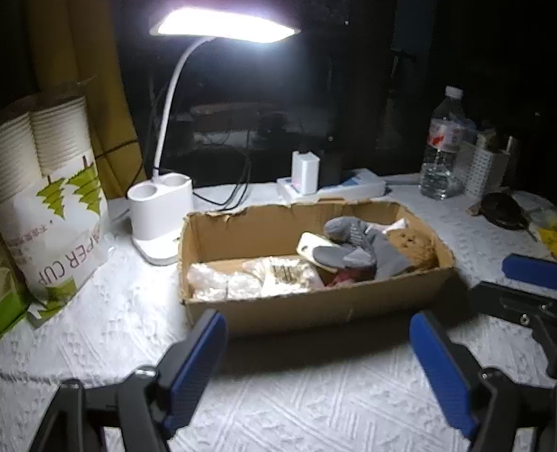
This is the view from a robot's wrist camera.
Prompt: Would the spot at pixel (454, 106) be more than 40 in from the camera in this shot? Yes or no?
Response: No

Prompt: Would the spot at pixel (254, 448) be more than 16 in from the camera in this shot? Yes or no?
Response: No

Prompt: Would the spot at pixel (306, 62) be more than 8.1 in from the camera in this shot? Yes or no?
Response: Yes

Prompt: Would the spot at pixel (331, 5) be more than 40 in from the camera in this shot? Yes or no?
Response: No

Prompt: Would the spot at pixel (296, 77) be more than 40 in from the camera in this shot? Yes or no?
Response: No

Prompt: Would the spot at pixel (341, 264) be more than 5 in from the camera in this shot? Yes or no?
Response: Yes

